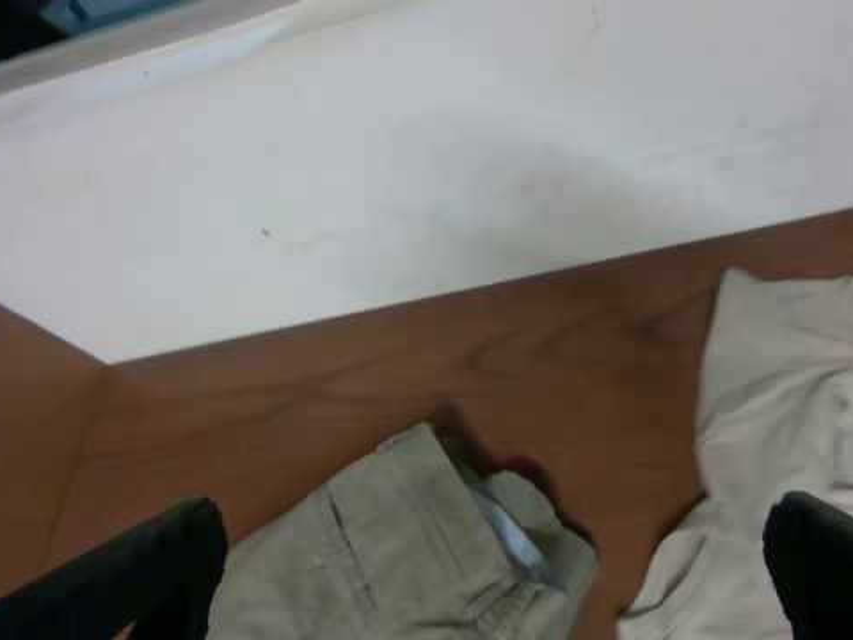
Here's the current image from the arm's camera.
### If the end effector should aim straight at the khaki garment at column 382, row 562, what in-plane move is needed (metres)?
0.091 left, 0.303 down

